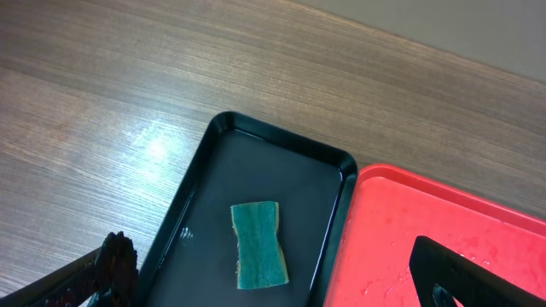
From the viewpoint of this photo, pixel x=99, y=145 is 0.36 m away.
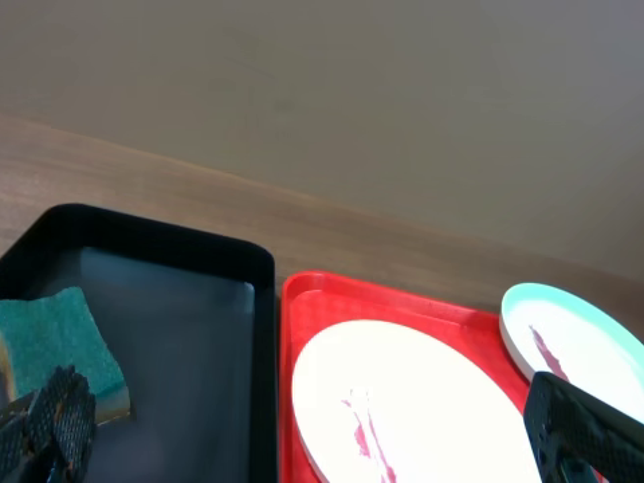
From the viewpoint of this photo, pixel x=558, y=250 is 0.73 m away.
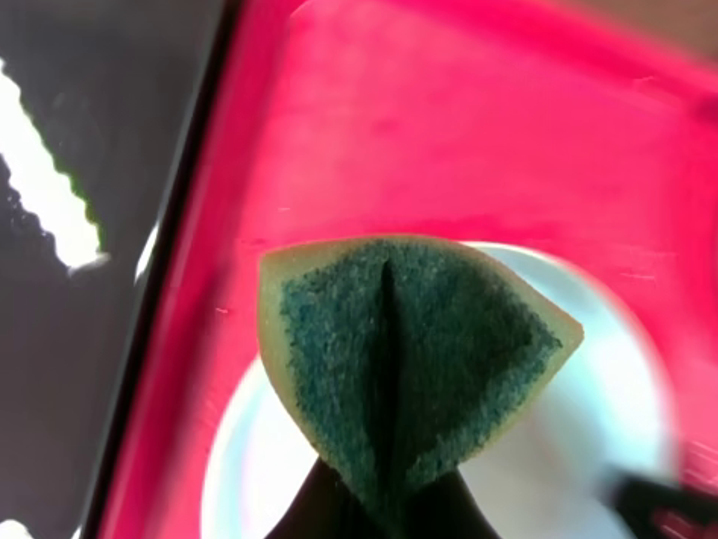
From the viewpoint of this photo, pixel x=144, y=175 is 0.18 m away.
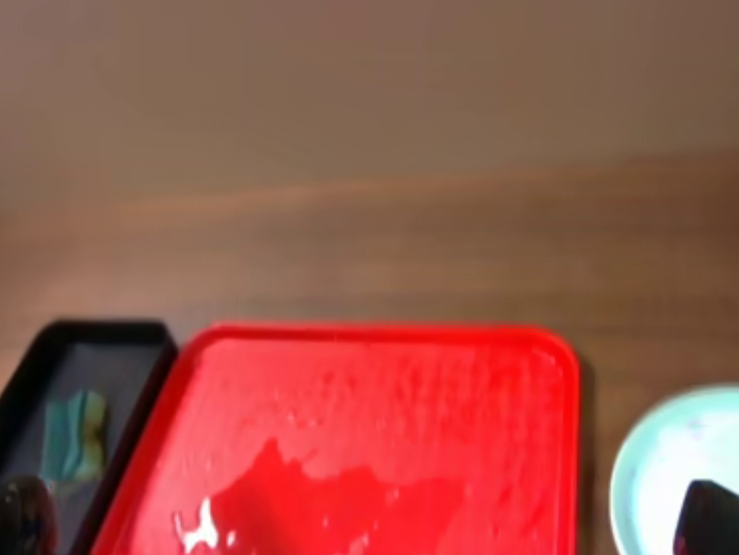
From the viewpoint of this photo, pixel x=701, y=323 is 0.56 m away.
